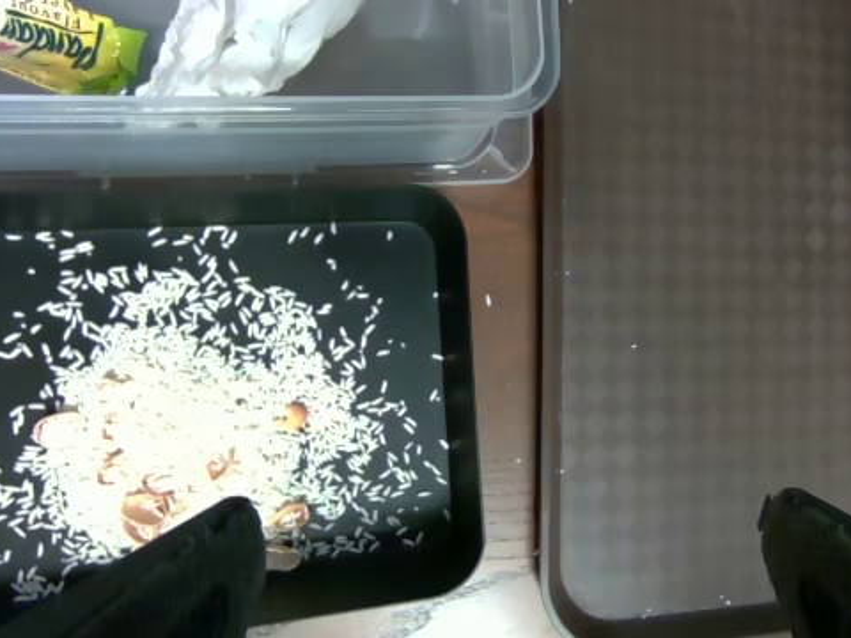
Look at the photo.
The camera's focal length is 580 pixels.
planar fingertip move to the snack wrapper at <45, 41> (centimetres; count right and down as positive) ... [-20, -7]
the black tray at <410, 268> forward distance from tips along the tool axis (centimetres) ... 21
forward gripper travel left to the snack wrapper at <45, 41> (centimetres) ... 20
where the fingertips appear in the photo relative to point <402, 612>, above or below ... above
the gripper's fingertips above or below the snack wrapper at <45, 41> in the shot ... below
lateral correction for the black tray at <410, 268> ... left
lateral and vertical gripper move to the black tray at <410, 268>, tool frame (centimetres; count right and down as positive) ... [-5, 3]
